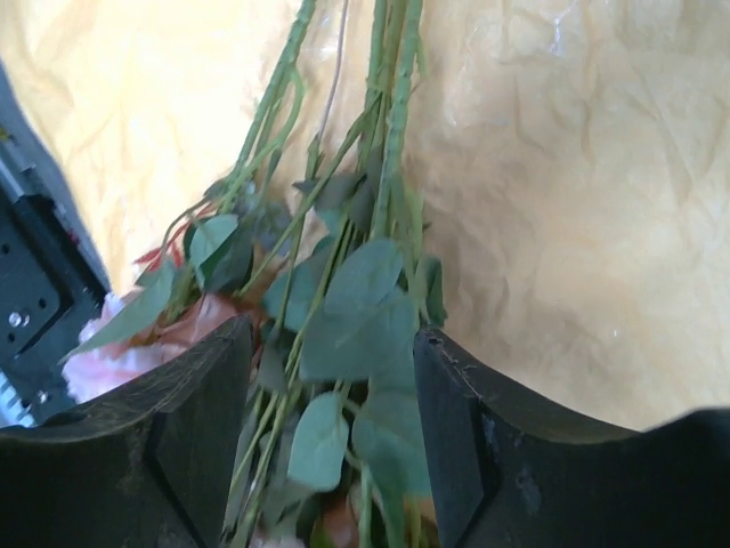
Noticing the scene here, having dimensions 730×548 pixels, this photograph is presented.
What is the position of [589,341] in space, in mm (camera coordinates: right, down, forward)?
(87, 27, 197)

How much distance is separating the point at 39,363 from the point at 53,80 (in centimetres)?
17.0

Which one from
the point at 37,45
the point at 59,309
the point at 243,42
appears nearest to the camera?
the point at 243,42

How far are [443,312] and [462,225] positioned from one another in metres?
0.036

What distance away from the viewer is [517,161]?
19.3cm

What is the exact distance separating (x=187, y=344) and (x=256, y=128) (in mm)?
93

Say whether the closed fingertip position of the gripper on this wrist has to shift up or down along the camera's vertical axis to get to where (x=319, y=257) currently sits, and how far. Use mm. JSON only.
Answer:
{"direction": "up", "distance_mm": 24}

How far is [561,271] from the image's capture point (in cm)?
19.6

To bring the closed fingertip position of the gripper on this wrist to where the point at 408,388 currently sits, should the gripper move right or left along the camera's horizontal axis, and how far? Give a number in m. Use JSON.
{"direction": "right", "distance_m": 0.025}

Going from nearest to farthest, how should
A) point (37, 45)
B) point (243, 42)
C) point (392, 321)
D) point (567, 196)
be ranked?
point (392, 321) → point (567, 196) → point (243, 42) → point (37, 45)

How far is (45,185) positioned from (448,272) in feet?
0.800

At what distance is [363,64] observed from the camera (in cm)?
20.2

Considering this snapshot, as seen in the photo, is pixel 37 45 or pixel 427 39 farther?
pixel 37 45

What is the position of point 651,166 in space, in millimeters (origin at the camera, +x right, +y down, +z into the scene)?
(100, -38, 176)

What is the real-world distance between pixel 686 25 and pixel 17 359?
1.242ft

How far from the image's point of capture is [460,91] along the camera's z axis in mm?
194

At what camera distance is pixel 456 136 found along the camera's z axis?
19.8cm

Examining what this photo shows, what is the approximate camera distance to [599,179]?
185 mm

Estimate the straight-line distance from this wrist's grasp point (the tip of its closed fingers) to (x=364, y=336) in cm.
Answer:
2.1

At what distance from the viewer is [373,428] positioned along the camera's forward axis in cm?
16.2

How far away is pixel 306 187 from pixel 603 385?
142 millimetres

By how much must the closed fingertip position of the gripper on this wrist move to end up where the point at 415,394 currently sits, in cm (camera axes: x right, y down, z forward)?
(2.7, 2.3, 1.6)

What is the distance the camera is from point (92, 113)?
245 millimetres

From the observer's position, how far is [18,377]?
1.005ft

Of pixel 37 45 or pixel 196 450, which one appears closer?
pixel 196 450

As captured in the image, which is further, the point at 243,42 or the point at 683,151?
the point at 243,42

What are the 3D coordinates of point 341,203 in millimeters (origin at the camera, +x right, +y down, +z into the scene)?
(-9, -27, 193)
